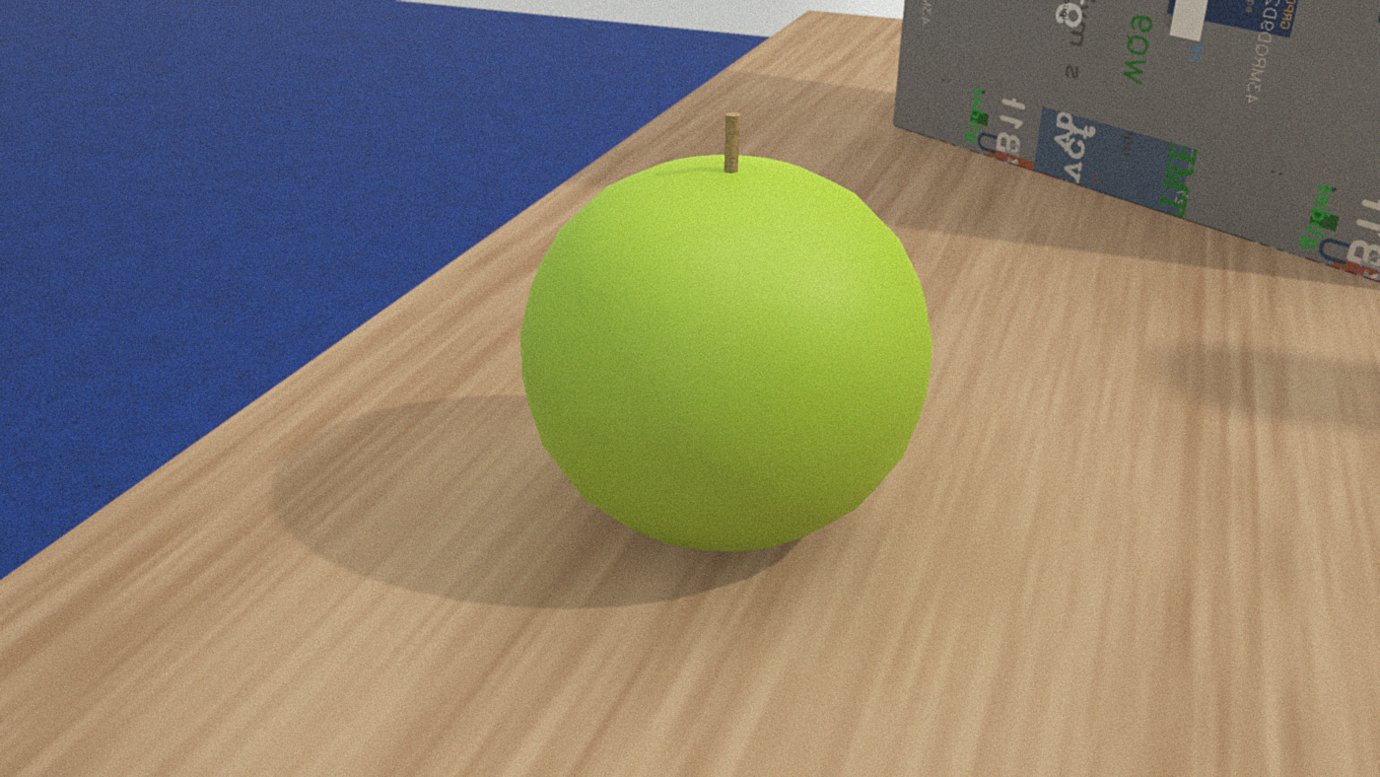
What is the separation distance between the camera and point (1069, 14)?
427mm

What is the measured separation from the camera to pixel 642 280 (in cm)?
21.2

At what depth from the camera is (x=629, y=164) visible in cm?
45.7

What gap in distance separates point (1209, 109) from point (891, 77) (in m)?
0.19

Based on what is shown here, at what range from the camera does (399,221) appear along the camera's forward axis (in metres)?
3.01

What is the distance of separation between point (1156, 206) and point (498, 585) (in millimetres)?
279

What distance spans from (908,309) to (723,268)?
1.42 inches

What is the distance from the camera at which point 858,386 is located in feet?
0.70

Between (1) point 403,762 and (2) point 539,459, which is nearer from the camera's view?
(1) point 403,762

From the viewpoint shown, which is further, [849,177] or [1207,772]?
[849,177]

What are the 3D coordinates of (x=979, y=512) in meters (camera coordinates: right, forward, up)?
(0.059, 0.262, -0.025)

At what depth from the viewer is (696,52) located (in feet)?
14.82

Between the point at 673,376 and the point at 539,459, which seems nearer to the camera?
the point at 673,376

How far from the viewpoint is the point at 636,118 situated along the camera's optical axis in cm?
378.5

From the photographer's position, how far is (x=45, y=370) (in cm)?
231.9

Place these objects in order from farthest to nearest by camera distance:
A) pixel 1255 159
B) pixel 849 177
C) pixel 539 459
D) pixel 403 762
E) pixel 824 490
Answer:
pixel 849 177, pixel 1255 159, pixel 539 459, pixel 824 490, pixel 403 762

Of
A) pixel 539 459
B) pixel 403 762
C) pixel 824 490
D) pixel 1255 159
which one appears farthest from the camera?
pixel 1255 159

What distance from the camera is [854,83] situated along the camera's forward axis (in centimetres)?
56.1

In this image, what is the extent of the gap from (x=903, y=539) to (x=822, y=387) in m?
0.06

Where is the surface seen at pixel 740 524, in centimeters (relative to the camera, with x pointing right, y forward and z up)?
(0.9, 22.2, -2.3)

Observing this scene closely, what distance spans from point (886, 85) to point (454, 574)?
381 millimetres

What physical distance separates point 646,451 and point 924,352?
5.4 centimetres

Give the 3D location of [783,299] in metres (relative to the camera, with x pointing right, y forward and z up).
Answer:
(0.015, 0.209, 0.014)
